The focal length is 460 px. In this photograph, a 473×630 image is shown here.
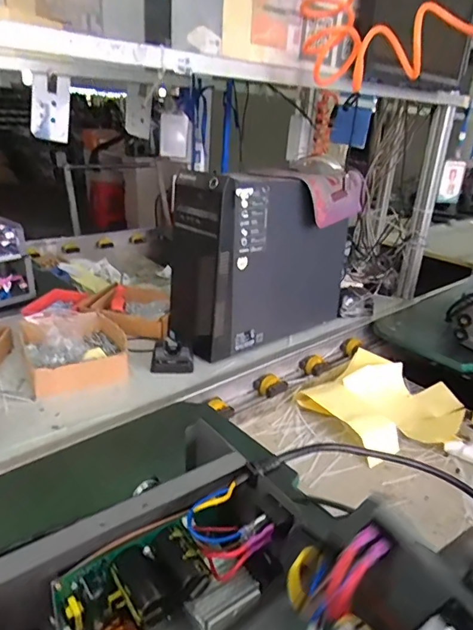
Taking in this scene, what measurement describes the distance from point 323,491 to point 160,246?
4.939ft

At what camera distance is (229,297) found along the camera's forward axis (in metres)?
0.931

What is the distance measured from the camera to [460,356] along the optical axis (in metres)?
1.045

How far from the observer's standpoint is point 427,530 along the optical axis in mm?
700

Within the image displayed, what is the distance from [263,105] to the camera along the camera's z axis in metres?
1.406

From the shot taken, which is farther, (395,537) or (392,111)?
(392,111)

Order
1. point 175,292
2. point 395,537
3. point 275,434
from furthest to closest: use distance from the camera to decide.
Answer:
point 175,292 > point 275,434 > point 395,537

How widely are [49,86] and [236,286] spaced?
59.4 centimetres

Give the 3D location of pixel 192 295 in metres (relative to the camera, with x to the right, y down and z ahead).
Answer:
(-0.092, -0.042, 0.961)

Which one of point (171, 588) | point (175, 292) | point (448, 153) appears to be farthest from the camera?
point (448, 153)

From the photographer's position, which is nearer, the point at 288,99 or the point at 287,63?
the point at 287,63

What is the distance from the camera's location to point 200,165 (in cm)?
131.8

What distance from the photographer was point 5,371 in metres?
0.888

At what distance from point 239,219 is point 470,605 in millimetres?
714

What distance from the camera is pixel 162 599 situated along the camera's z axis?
0.341 meters

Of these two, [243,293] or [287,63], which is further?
[243,293]

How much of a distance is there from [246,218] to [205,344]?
10.65 inches

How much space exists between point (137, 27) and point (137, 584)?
1171 mm

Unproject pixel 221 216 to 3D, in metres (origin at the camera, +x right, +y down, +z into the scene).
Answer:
(-0.029, -0.185, 0.862)

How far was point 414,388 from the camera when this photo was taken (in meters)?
1.068

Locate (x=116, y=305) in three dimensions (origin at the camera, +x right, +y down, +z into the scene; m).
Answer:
(-0.285, -0.023, 1.090)

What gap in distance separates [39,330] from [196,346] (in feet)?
1.083

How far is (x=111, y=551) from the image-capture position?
14.44 inches
